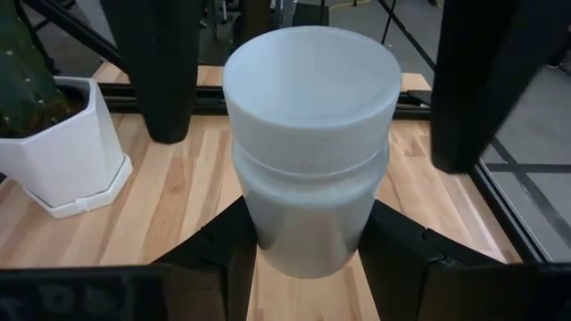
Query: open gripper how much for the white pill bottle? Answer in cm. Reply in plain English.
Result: Around 3.4 centimetres, I'd say.
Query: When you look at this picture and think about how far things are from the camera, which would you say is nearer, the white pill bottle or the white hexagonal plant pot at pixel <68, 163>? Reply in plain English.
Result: the white pill bottle
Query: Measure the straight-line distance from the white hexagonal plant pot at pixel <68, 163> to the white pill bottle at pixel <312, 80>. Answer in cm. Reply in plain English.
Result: About 38.1 centimetres, straight-line.
